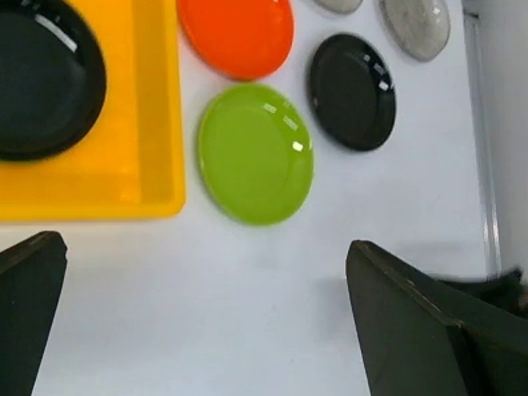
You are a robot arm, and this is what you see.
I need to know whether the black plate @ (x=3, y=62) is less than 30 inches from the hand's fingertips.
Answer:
yes
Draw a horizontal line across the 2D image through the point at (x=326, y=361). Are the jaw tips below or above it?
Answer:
above
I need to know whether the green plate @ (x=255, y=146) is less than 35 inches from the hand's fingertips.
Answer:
yes
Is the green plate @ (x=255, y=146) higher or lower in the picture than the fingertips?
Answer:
higher
